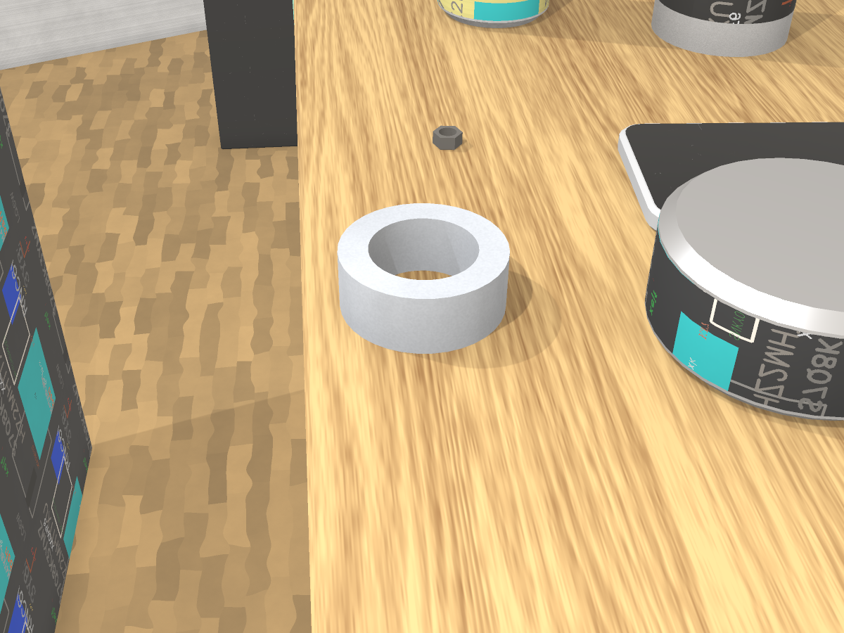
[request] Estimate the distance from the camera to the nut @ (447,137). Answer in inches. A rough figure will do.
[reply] 15in
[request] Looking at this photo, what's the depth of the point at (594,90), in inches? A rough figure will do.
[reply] 17in
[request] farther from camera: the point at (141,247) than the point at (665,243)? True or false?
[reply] true
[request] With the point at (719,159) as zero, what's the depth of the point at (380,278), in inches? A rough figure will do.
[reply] -3in
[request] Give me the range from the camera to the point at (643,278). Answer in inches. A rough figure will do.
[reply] 13in
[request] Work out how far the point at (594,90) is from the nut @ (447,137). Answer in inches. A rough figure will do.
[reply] 3in
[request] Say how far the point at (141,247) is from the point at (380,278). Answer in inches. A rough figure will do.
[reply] 72in
